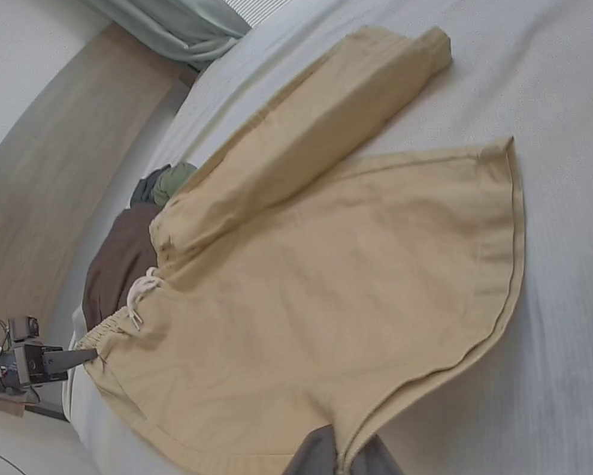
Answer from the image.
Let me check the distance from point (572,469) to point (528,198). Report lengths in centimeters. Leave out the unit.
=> 14.1
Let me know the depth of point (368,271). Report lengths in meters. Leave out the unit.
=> 0.196
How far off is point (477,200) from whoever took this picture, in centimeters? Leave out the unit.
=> 16.7
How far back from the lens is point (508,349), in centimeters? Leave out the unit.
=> 12.1
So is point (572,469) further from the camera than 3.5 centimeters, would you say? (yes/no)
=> Yes.
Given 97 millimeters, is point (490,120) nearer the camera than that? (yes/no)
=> No.
